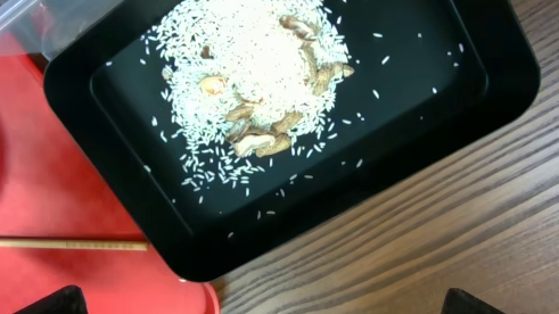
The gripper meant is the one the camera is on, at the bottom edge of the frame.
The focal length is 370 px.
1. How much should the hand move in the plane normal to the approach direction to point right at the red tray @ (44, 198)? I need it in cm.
Left by 18.5 cm, down by 7.9 cm.
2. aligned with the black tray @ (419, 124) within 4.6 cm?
No.
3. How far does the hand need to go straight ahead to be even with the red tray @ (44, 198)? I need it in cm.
19.9 cm.
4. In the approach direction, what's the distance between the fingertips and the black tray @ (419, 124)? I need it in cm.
18.1 cm.
